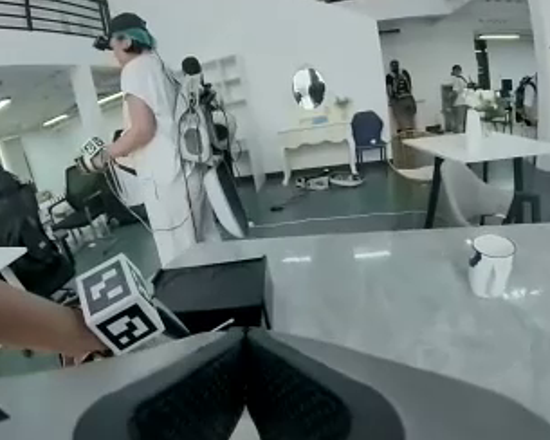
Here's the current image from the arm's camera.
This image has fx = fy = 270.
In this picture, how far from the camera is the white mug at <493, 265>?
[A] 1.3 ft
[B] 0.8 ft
[A]

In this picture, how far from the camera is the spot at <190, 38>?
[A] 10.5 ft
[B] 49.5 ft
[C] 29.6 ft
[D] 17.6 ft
[A]

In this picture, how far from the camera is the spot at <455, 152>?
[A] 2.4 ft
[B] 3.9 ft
[B]

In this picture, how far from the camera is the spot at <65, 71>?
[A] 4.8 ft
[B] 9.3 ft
[B]

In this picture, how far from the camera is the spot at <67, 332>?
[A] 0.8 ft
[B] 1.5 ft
[A]

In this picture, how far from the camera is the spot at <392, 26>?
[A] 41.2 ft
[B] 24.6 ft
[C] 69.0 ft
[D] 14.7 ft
[D]

